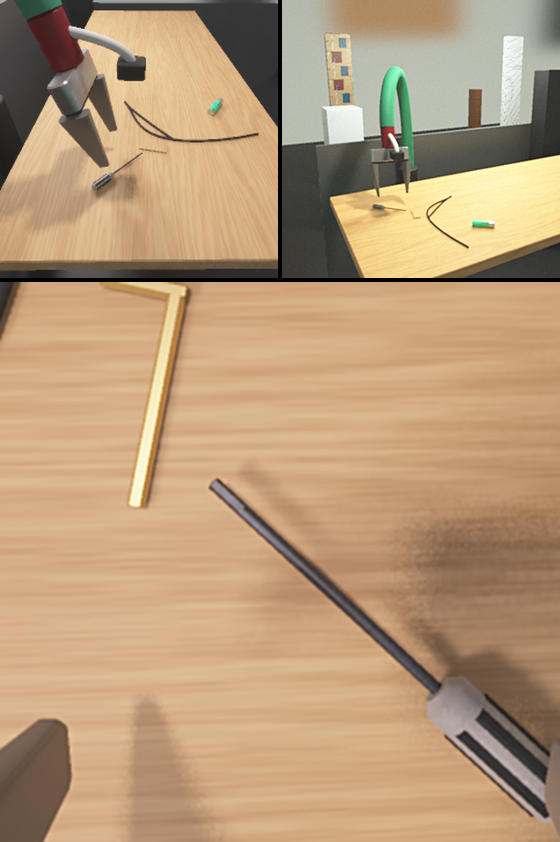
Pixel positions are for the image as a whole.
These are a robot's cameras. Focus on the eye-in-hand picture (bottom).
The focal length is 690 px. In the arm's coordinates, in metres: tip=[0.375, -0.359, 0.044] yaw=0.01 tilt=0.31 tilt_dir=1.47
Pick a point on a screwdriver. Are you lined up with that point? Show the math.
Screwdriver: pixel (445, 698)
Where the gripper would land: (306, 709)
Error right in the image ≈ 0.034 m
Error up in the image ≈ 0.007 m
Image right, in the arm's axes = (cos(yaw), sin(yaw)) = (cos(0.01), sin(0.01)) = (1.000, 0.010)
Image up, in the arm's axes = (-sin(yaw), cos(yaw)) = (-0.010, 1.000)
Move = error right × image right + error up × image up = 0.034 × (1.000, 0.010) + 0.007 × (-0.010, 1.000) = (0.034, 0.007) m
Goal = tip + move = (0.375, -0.359) + (0.034, 0.007) = (0.409, -0.352) m
Length of the move = √(0.034² + 0.007²) = 0.035 m
Lined up (within 0.02 m)? 0.035 ≥ 0.02, so no
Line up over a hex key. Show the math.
Hex key: pixel (158, 380)
Where the gripper would land: (306, 709)
Error right in the image ≈ -0.041 m
Error up in the image ≈ 0.084 m
Image right, in the arm's axes = (cos(yaw), sin(yaw)) = (cos(0.01), sin(0.01)) = (1.000, 0.010)
Image up, in the arm's axes = (-sin(yaw), cos(yaw)) = (-0.010, 1.000)
Move = error right × image right + error up × image up = -0.041 × (1.000, 0.010) + 0.084 × (-0.010, 1.000) = (-0.042, 0.084) m
Goal = tip + move = (0.375, -0.359) + (-0.042, 0.084) = (0.333, -0.275) m
Length of the move = √((-0.042)² + 0.084²) = 0.094 m
Lined up to begin with (within 0.02 m)? 0.094 ≥ 0.02, so no
